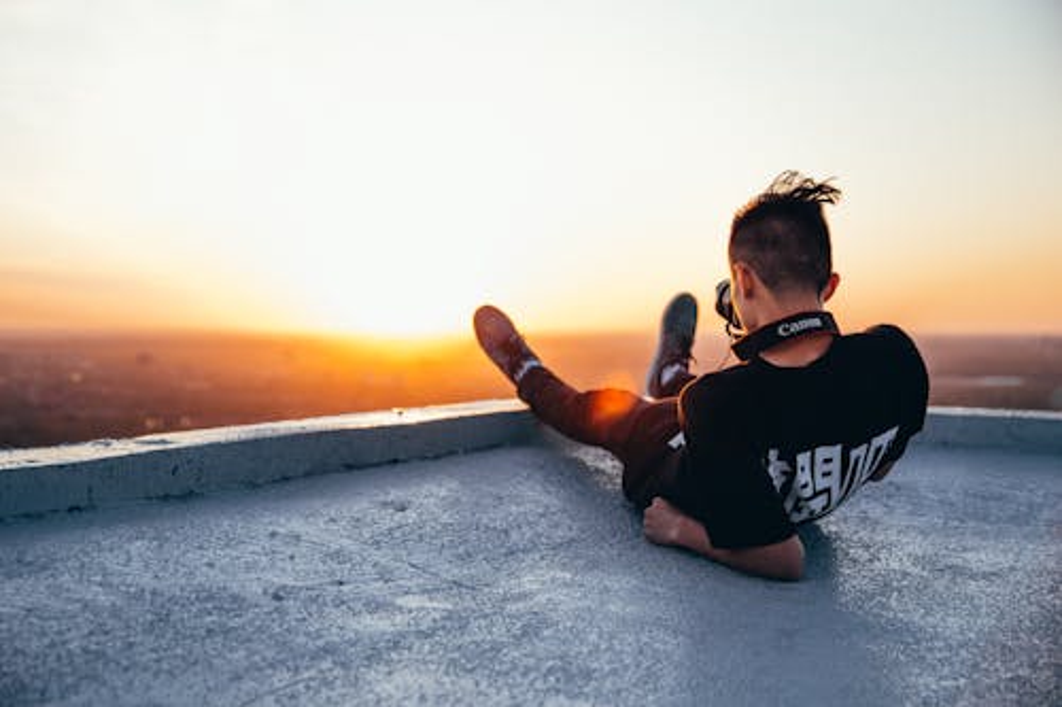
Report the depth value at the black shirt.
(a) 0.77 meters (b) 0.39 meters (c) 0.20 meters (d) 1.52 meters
d
